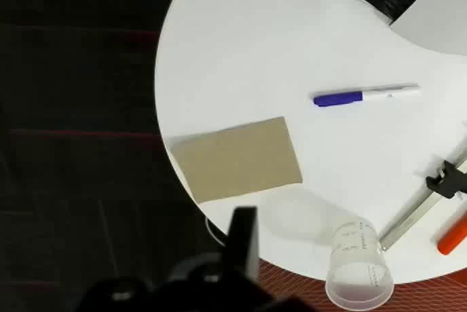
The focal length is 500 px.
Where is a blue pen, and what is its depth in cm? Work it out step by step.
Pixel: (339, 98)
Opposite edges: (314, 102), (419, 88)
Size in the image = sqrt((419 - 314)^2 + (102 - 88)^2) = 106 px
True size: about 13.7 cm
Depth = focal length * true size / size in the image = 500 * 13.7 / 106 = 64.6 cm
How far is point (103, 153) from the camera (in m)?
1.476
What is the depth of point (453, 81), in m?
0.635
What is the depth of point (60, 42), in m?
1.308
